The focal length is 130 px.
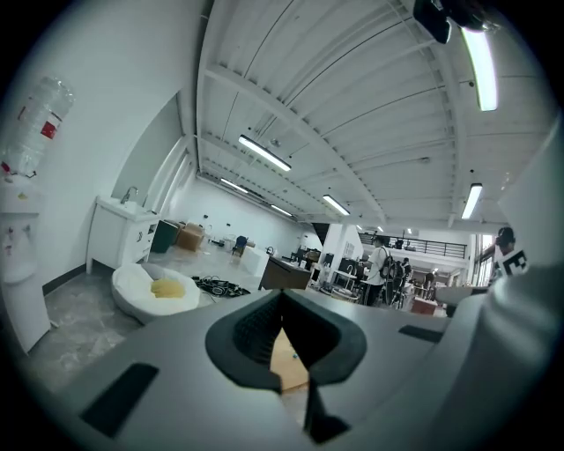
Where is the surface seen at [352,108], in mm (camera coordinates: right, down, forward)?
(914, -1478, 1250)

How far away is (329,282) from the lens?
4387mm

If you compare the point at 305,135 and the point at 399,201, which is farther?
the point at 399,201

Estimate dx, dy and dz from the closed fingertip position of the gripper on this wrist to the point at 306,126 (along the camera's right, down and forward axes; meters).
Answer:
(0.384, -1.545, 1.622)

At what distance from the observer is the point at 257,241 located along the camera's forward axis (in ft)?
17.470

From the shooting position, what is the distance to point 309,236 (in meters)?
5.749

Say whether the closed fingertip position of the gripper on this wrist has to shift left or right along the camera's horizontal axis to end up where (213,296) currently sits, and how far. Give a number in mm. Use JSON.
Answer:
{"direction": "left", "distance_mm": 948}

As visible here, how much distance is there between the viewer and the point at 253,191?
482.4cm

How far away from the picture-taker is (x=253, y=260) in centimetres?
368.8

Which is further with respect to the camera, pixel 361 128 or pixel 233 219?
pixel 233 219

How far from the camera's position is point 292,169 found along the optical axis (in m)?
3.201

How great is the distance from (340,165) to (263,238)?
405.9 centimetres

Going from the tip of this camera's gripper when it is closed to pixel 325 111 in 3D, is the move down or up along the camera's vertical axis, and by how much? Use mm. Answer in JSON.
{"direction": "up", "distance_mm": 1608}

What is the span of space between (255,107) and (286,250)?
518.0 centimetres

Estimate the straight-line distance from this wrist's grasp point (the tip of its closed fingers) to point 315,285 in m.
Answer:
4.655

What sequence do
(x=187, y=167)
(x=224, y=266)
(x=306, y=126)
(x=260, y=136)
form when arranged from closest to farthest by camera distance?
(x=306, y=126), (x=260, y=136), (x=224, y=266), (x=187, y=167)

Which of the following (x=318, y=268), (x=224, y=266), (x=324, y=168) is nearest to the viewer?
(x=324, y=168)

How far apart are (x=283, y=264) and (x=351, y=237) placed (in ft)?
13.262

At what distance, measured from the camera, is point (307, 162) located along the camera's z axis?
2685 mm

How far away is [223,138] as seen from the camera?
2746 millimetres

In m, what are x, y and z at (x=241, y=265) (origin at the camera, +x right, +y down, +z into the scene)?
(-1.203, 1.295, 3.951)

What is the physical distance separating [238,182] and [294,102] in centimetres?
358.3

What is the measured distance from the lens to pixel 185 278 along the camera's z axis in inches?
51.88

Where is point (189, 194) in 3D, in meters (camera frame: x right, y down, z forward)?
(-3.417, -1.124, 4.333)

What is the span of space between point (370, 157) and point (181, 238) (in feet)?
15.190

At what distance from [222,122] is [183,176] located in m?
2.662

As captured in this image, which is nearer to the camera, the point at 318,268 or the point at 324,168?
the point at 324,168
